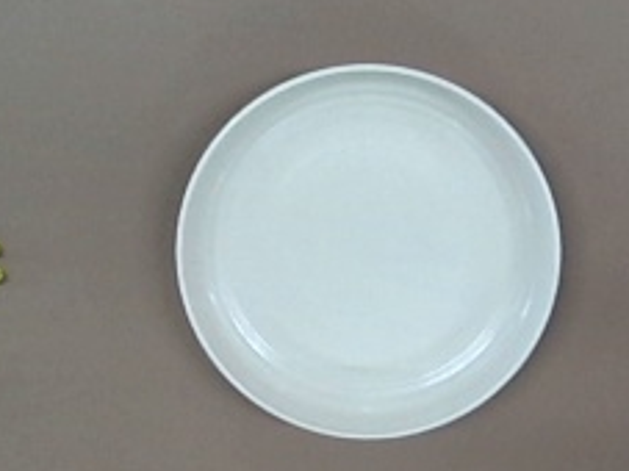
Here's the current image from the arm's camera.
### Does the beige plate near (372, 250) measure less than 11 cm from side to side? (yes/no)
No

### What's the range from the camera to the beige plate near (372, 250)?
Approx. 58 cm

